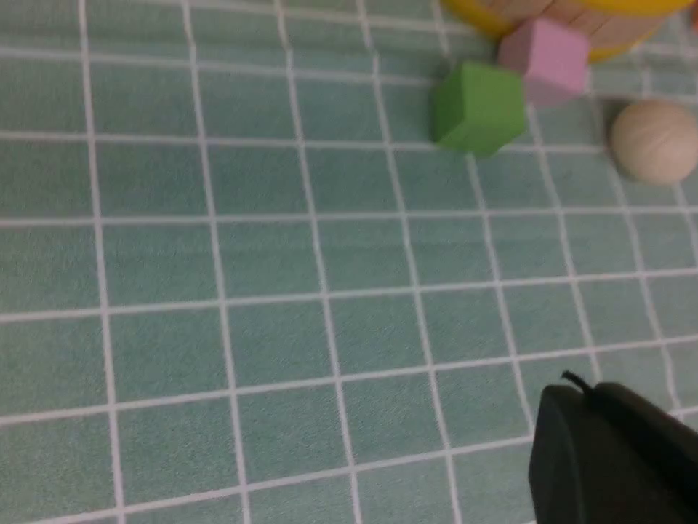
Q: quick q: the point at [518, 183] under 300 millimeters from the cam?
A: no
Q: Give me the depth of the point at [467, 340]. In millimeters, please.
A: 326 millimeters
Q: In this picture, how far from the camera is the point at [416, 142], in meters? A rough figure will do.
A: 0.35 meters
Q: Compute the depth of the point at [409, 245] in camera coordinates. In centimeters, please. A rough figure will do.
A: 33 centimeters
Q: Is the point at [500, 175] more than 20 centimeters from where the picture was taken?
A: yes
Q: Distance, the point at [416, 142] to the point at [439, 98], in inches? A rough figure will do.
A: 1 inch
